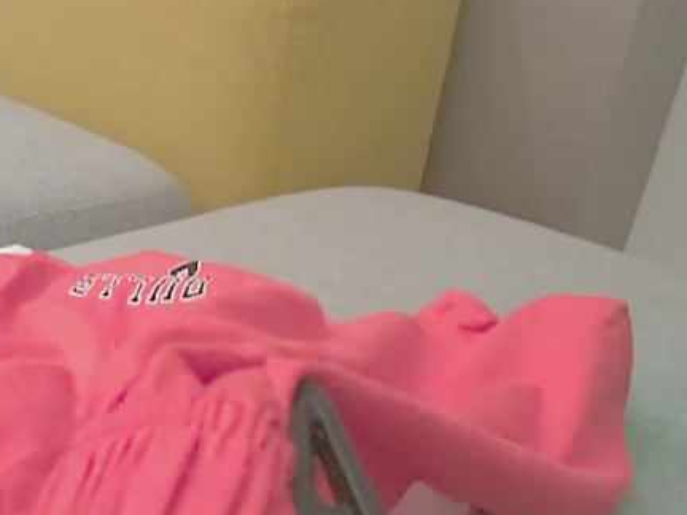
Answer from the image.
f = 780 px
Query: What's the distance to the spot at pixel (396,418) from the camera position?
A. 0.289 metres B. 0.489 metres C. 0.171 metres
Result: C.
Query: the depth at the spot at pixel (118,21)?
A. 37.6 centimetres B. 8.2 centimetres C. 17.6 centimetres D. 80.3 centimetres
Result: D.
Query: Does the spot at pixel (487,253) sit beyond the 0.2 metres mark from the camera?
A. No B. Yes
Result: B.
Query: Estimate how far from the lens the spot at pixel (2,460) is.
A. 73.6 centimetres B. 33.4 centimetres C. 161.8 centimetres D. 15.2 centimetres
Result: D.
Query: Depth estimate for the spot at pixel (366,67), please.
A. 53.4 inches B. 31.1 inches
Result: B.
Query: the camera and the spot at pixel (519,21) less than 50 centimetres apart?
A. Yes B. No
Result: B.
